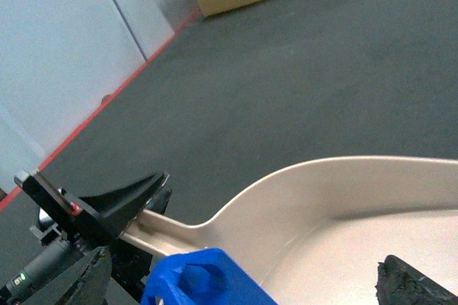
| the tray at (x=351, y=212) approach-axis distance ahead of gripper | 0.112 metres |
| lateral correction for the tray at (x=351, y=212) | right |
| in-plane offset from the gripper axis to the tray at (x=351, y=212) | right 0.089 metres, down 0.065 metres |
